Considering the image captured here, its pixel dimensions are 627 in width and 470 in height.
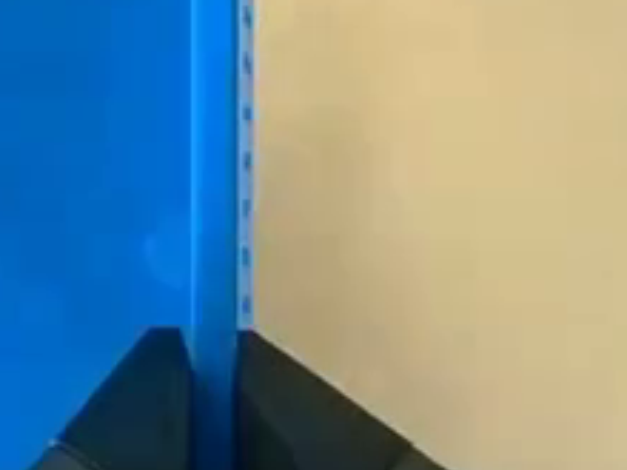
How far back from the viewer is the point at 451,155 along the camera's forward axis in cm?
33.1

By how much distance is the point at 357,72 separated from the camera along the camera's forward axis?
13.51 inches

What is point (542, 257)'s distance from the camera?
1.044 feet

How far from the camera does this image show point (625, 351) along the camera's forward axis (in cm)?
30.8

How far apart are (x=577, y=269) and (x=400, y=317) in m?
0.057

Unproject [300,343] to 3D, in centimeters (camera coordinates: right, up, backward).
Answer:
(-0.6, -3.8, -33.4)

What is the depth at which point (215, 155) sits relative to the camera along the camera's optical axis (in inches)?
3.99

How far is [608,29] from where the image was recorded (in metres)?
0.324

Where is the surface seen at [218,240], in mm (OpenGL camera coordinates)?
(-11, -1, -100)

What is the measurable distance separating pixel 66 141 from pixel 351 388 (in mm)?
173

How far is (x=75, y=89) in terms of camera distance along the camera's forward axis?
0.182m

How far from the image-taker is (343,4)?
1.144 feet

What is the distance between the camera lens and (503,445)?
0.312m

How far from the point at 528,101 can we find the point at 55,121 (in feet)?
0.622

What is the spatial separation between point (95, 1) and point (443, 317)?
18.1cm

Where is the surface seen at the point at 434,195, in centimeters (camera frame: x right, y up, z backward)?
(3.9, 1.4, -33.0)
